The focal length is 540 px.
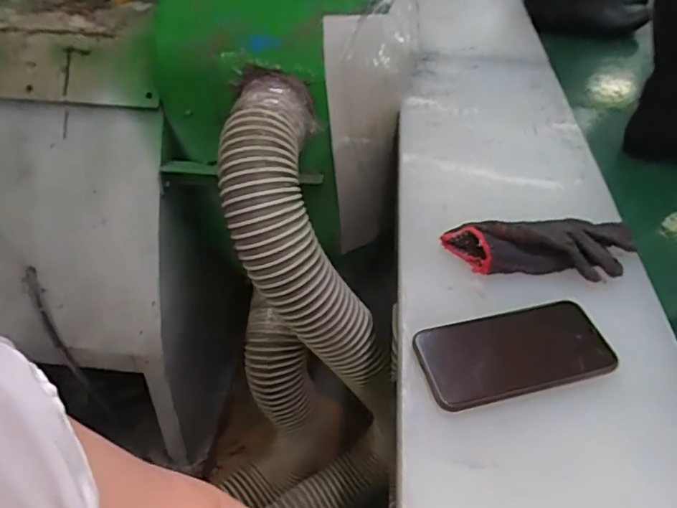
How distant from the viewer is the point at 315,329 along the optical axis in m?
0.819

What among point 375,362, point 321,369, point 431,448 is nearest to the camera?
point 431,448

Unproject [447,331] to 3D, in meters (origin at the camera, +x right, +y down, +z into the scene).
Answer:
(0.093, 0.067, 0.462)

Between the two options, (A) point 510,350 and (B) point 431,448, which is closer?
(B) point 431,448

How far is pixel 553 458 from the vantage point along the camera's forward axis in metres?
0.391

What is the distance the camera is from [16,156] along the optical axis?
926 millimetres

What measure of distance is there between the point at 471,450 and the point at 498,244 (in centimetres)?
20.6

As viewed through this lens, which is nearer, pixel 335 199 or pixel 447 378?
pixel 447 378

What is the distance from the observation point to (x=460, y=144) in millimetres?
702

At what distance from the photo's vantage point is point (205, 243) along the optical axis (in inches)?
41.22

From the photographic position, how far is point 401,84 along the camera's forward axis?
0.783 m

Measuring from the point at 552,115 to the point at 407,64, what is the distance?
0.701 ft

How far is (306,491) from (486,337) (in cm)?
77.1

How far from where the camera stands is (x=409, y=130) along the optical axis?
0.702 m

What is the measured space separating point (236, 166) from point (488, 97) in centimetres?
39.1

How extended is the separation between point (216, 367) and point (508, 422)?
1.116 metres

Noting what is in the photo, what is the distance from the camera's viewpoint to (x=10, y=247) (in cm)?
93.1

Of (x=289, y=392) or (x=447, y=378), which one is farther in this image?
(x=289, y=392)

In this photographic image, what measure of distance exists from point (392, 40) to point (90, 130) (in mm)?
510

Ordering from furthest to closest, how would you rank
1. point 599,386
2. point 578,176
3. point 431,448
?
point 578,176, point 599,386, point 431,448

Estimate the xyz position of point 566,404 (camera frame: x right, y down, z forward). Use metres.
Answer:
(0.178, 0.118, 0.423)

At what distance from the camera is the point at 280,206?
0.698 metres

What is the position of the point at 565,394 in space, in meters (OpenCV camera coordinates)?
(0.180, 0.111, 0.429)
